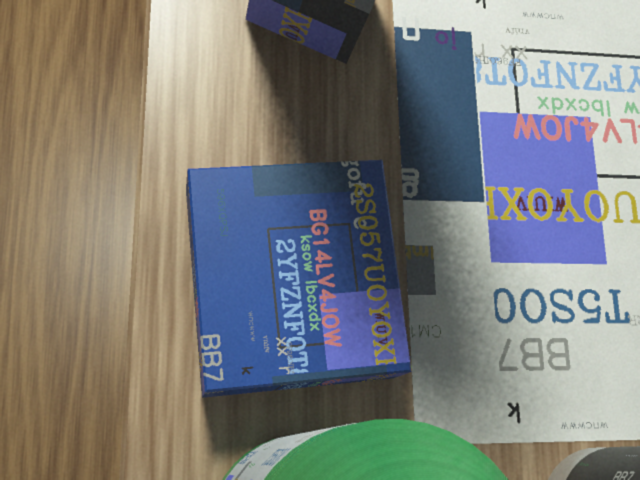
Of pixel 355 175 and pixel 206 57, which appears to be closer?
pixel 355 175

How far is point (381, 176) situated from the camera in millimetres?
310

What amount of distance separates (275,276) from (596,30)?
0.194m

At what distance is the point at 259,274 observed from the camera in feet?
0.961

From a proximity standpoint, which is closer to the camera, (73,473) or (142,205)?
(142,205)

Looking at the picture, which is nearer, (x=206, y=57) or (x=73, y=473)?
(x=206, y=57)

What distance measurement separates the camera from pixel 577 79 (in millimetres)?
367

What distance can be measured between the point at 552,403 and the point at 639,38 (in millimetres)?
172

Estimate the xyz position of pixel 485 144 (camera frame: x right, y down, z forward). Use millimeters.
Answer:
(69, -40, 351)

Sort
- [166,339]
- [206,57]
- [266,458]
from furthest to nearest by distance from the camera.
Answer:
[206,57] → [166,339] → [266,458]

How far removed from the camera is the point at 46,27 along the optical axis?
109.2 cm

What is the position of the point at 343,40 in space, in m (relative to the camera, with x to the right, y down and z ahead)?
(0.009, -0.079, 0.332)

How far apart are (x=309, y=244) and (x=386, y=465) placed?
0.149 m

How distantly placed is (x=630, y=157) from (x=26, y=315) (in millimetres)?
808

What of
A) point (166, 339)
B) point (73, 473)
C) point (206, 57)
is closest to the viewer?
point (166, 339)

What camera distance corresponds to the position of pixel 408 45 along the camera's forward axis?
14.03 inches

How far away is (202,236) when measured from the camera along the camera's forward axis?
29.3 cm

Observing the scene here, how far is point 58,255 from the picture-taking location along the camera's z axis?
102.1 centimetres

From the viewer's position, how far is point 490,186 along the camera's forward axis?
1.136 feet

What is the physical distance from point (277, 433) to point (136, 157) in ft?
2.669

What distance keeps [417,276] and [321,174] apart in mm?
59

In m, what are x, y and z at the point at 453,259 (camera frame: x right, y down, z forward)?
(0.054, 0.008, 0.335)

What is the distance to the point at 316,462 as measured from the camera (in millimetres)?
167
